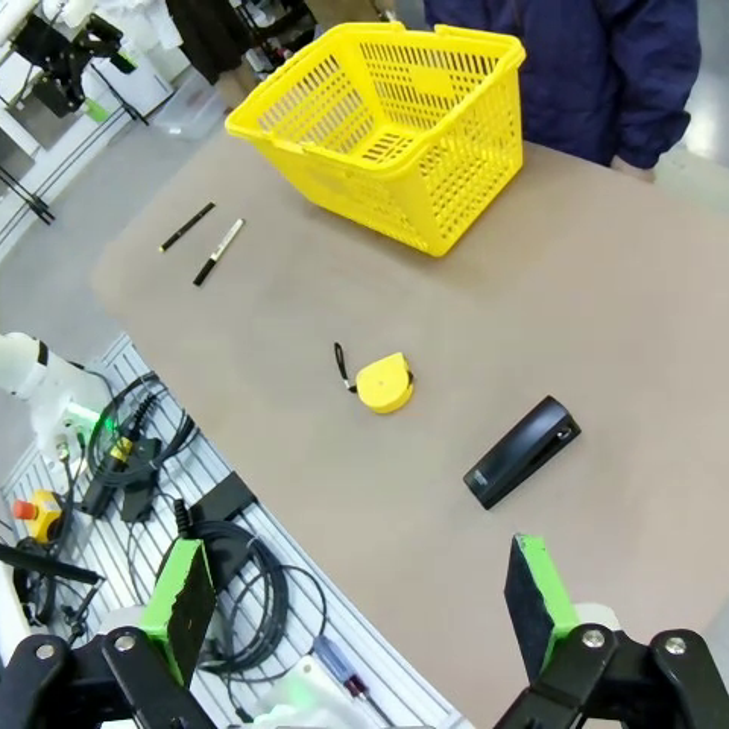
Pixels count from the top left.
Query: Can you tell me whether the black stapler or the yellow basket @ column 389, row 122 is smaller in real life? Format: JSON
Result: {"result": "black stapler"}
Query: To get to the black stapler in this view, which way must the tape measure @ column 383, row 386 slide, left or right? Format: JSON
Result: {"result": "right"}
Query: Quick one: is the black stapler closer to the lens than the yellow basket @ column 389, row 122, or farther? Format: JSON
Result: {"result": "closer"}
Query: Which way, left or right, should the yellow basket @ column 389, row 122 be dragged across the image to reach the black stapler? Format: JSON
Result: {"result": "right"}
Query: Up or down in the image: which way must the black stapler move to reach the yellow basket @ column 389, row 122? Format: JSON
Result: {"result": "up"}
